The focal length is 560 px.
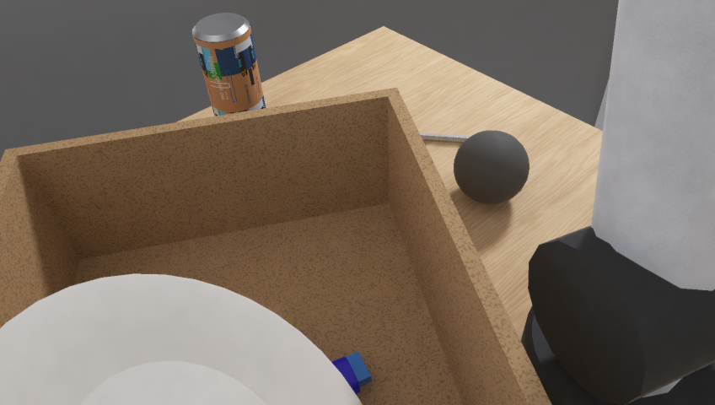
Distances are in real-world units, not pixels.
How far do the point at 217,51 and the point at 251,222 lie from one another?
15.7 cm

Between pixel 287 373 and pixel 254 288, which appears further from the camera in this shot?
pixel 254 288

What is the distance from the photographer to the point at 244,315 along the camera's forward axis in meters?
0.339

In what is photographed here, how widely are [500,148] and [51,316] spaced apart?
1.163 ft

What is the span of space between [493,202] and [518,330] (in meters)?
0.121

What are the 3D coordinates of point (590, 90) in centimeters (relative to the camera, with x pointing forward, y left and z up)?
(228.8, -94.7, 45.4)

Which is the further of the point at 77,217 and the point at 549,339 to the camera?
the point at 77,217

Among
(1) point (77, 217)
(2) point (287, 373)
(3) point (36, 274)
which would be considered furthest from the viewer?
(1) point (77, 217)

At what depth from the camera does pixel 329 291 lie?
1.492 ft

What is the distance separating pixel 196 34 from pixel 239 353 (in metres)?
0.311

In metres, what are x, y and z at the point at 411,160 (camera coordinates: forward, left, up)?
(0.401, -0.039, 0.030)

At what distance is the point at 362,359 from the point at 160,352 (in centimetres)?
14.6

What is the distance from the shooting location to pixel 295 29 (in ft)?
9.185

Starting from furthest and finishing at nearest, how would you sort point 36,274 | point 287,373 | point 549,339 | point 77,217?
point 77,217 > point 36,274 > point 549,339 > point 287,373

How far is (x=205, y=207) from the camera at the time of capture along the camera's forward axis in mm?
483

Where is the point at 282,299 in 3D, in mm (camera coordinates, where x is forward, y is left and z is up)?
(452, 60, -77)

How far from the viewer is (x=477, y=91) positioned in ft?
2.155

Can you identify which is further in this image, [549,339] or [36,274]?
[36,274]

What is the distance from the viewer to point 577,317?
31.9cm

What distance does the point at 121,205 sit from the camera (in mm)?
462

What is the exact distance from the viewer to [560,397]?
0.350 m

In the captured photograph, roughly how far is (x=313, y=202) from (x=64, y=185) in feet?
0.656

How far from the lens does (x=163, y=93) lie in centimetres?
243.2
